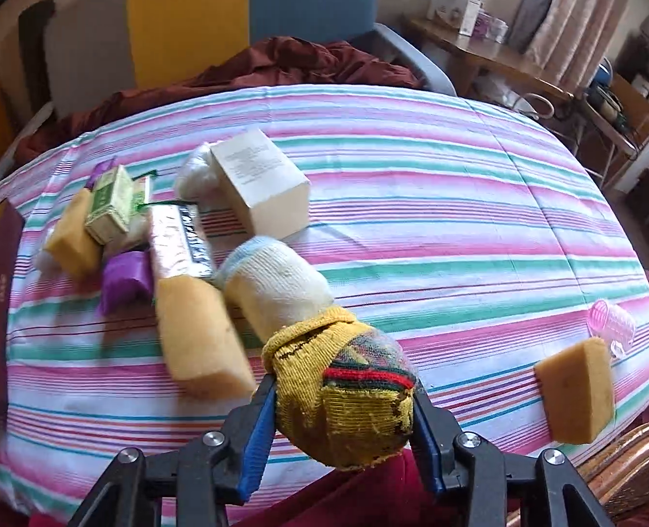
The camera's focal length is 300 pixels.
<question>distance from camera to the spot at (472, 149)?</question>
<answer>roughly 0.347 m</answer>
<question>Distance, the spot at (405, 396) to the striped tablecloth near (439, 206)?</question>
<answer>roughly 0.232 m</answer>
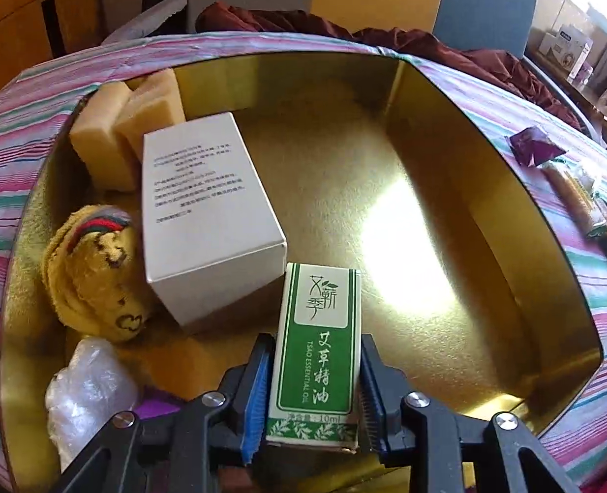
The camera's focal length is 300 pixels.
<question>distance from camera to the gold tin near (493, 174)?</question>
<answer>roughly 0.164 m</answer>
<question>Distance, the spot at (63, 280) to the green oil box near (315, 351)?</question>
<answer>roughly 0.112 m</answer>
